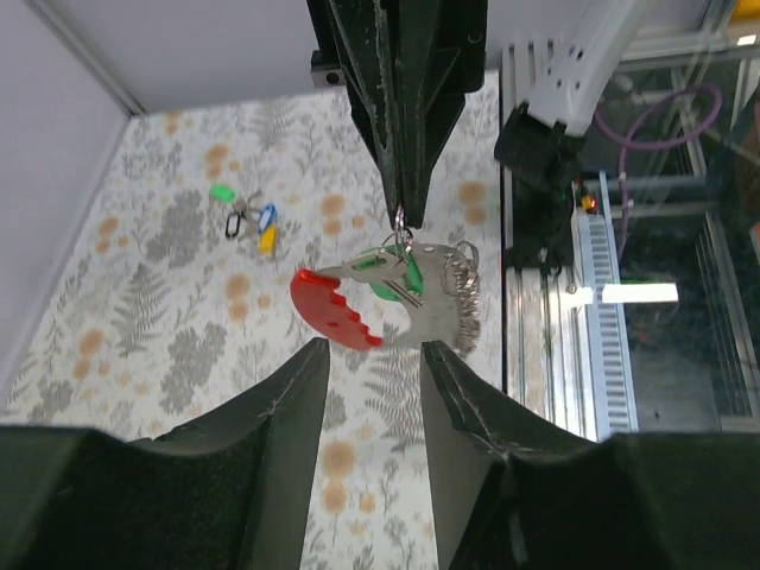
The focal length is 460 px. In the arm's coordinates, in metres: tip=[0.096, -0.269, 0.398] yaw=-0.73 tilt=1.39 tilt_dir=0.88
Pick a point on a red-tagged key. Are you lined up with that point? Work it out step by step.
Red-tagged key: at (323, 308)
Going straight down, the gripper lands at: (453, 484)
Gap right in the picture ≈ -0.034 m
Gap up in the picture ≈ 0.043 m
Picture right, in the arm's axes = (cos(yaw), sin(yaw)) = (cos(-0.73), sin(-0.73)) = (0.745, -0.667)
Picture up, in the arm's axes = (-sin(yaw), cos(yaw)) = (0.667, 0.745)
Move = gap right × picture right + gap up × picture up = -0.034 × (0.745, -0.667) + 0.043 × (0.667, 0.745) = (0.003, 0.055) m
New position = tip + move = (0.096, -0.269) + (0.003, 0.055) = (0.099, -0.214) m
Length of the move = √(0.003² + 0.055²) = 0.055 m
Lined up (within 0.02 m)? 0.055 ≥ 0.02, so no
